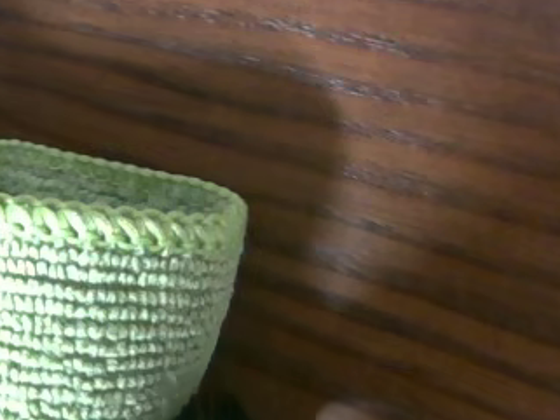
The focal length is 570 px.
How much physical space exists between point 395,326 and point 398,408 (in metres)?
0.01

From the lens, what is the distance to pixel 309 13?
8.8 cm

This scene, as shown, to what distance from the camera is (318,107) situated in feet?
0.29

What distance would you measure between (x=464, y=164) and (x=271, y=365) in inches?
1.70

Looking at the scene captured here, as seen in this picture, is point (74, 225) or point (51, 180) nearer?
point (74, 225)

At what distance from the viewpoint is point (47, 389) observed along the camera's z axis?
0.07m

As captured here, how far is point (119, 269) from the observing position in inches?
2.64

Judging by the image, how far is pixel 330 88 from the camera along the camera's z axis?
0.289ft

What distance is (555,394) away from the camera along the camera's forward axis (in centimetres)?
8.4

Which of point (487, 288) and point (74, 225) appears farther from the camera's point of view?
point (487, 288)

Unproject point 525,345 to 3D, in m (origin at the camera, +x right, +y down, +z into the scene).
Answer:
(0.034, 0.019, 0.084)

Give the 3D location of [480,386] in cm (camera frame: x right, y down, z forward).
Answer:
(2.9, 2.6, 8.6)

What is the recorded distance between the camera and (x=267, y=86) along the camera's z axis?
90 mm

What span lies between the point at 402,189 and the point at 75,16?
6.3cm

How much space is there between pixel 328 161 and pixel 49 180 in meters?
0.05

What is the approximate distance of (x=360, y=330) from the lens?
0.09 metres

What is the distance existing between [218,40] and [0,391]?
0.06 metres

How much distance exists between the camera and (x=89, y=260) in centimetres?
6.6

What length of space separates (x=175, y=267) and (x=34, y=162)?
0.04 m

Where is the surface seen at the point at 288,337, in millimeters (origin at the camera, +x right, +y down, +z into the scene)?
(1, 21, 93)
